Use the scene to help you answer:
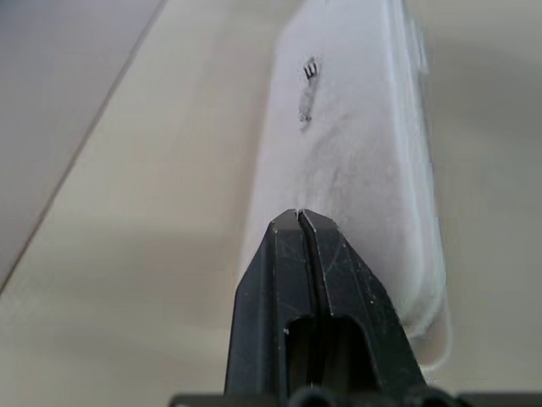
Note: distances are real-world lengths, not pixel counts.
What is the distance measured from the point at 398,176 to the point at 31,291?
0.174m

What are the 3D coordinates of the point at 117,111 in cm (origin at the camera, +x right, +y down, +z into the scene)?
(-10.1, -6.2, 22.0)

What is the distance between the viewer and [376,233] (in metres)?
0.083

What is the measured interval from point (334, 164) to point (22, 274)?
16.3 centimetres

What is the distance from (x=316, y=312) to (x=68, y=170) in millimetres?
191

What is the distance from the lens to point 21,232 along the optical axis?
177mm

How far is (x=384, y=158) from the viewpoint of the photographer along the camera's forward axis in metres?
0.090

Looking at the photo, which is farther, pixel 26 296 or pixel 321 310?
pixel 26 296

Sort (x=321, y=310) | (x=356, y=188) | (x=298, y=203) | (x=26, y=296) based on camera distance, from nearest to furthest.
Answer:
(x=321, y=310)
(x=356, y=188)
(x=298, y=203)
(x=26, y=296)

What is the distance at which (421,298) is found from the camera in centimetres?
7.6

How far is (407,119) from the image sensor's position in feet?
0.307

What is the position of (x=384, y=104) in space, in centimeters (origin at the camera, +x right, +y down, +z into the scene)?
(3.4, -2.9, 9.8)

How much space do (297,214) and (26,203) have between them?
0.559 ft

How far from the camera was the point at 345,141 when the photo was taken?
4.12 inches

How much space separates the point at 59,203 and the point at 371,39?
0.581 feet

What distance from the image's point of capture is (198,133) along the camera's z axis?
206mm

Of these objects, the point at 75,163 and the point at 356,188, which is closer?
the point at 356,188

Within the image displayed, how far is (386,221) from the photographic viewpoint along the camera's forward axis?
0.081 meters

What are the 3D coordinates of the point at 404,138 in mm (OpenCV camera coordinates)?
(36, -18, 90)

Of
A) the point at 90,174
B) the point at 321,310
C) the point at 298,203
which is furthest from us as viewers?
the point at 90,174

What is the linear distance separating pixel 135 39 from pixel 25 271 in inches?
7.37

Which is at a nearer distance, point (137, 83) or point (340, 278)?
point (340, 278)

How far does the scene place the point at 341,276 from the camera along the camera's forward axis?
2.64 inches
